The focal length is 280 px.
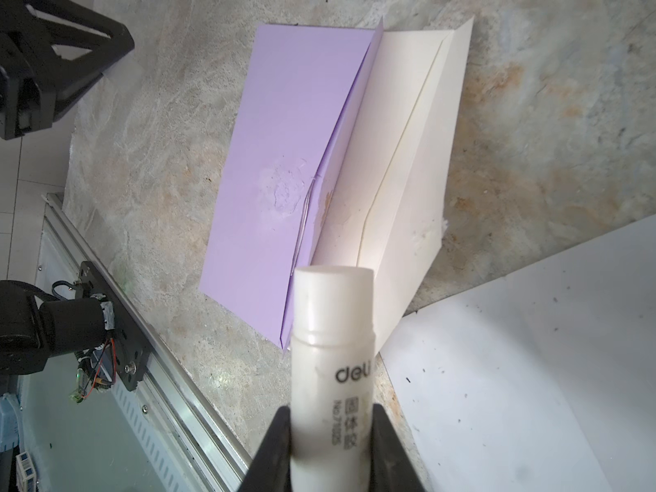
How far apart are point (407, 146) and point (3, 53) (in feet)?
0.77

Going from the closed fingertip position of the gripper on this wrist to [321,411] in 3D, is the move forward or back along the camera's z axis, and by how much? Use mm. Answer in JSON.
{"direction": "back", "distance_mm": 27}

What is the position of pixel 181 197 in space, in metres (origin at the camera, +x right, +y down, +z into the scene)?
(-0.159, -0.048, 0.301)

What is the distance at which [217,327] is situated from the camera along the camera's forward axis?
268 mm

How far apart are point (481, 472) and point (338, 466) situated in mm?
141

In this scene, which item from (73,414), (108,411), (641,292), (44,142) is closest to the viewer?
(641,292)

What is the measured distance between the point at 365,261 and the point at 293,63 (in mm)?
153

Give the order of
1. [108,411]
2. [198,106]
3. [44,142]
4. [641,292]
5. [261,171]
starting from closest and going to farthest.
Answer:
[641,292] < [261,171] < [198,106] < [108,411] < [44,142]

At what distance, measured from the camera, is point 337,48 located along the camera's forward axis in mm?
202

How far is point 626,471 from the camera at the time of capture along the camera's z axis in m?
0.12

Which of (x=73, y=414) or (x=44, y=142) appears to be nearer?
(x=73, y=414)

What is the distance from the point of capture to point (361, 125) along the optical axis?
0.19 meters

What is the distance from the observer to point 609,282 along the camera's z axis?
0.13 m

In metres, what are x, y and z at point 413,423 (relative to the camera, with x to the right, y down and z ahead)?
(0.054, 0.105, 0.169)

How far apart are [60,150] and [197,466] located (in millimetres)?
552

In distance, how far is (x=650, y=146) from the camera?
12.5 cm

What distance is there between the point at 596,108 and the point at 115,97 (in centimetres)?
49.7

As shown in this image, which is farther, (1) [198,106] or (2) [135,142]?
(2) [135,142]

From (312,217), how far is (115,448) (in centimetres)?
43.2

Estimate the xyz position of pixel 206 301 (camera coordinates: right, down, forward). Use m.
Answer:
(-0.124, 0.054, 0.276)

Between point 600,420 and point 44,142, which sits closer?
point 600,420

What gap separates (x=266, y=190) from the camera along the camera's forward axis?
9.05 inches

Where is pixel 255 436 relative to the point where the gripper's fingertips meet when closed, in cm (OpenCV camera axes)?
(-6.3, 10.4, 14.8)

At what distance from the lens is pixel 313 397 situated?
64 mm

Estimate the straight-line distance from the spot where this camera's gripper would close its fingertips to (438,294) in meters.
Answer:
0.10

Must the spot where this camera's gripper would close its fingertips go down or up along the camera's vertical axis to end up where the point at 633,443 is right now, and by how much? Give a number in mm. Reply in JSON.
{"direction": "down", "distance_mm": 25}

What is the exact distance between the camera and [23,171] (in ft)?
1.56
